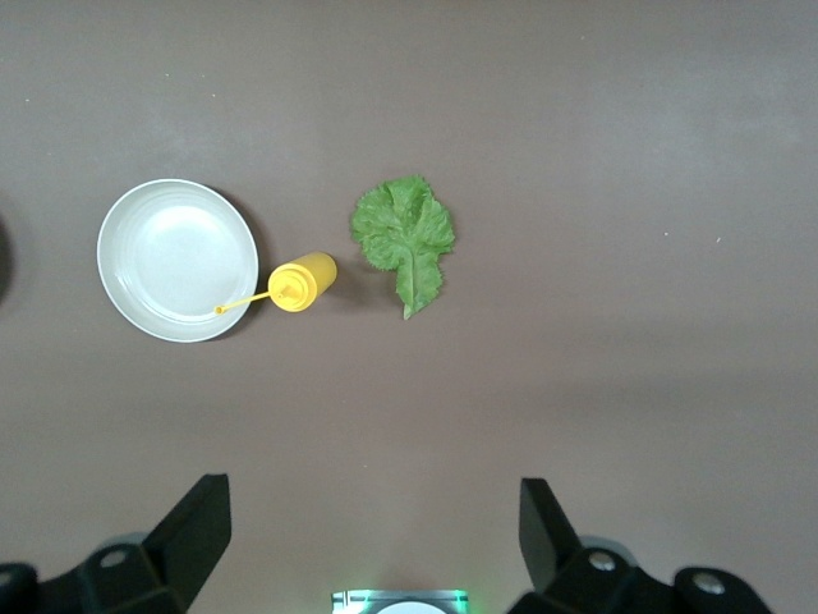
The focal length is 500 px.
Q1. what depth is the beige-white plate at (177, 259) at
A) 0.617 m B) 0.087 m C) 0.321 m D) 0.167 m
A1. A)

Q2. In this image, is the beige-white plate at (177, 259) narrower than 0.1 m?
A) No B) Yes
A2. A)

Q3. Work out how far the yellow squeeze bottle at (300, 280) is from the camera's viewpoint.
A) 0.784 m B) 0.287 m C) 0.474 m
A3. C)

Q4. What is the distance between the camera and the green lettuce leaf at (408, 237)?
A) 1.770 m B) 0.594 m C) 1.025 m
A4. B)

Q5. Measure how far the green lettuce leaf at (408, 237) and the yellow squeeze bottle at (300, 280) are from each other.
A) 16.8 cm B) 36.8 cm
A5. A)

